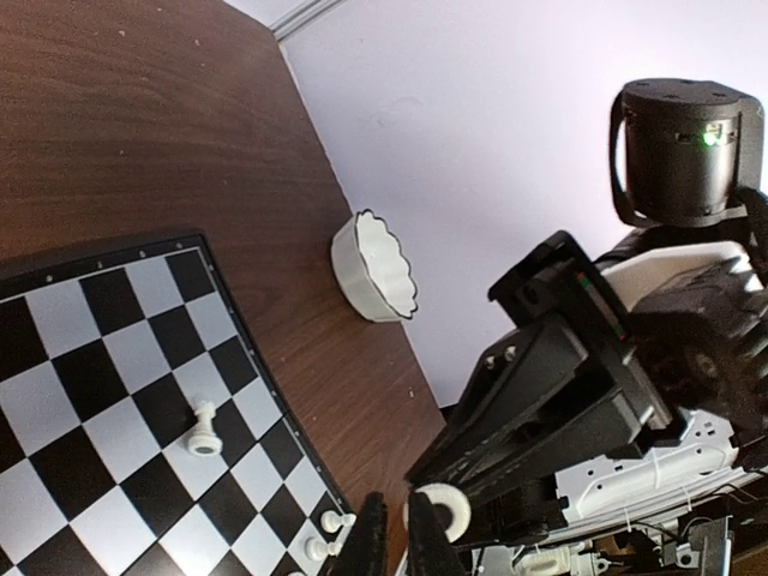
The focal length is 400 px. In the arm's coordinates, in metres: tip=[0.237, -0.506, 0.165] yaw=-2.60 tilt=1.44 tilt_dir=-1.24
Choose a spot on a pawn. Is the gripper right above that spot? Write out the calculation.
Pawn: at (331, 521)
Spot straight below the gripper: (399, 508)
Offset right in the picture ~ 0.127 m (measured in the arm's xy plane; from this camera angle, the point appears left of the landing spot)
Offset up in the picture ~ 0.058 m (measured in the arm's xy plane; from this camera angle, the point appears below the landing spot)
Picture right, in the arm's axes = (cos(yaw), sin(yaw)) = (cos(-2.60), sin(-2.60)) = (-0.857, -0.516)
Picture up, in the arm's axes = (-sin(yaw), cos(yaw)) = (0.516, -0.857)
Move = offset right * picture right + offset up * picture up = 0.127 * (-0.857, -0.516) + 0.058 * (0.516, -0.857) = (-0.079, -0.115) m
Target = tip + move = (0.237, -0.506) + (-0.079, -0.115) = (0.158, -0.621) m
Distance to move = sqrt((-0.079)**2 + (-0.115)**2) = 0.140 m
Lined up (within 0.02 m)? 0.140 >= 0.02, so no
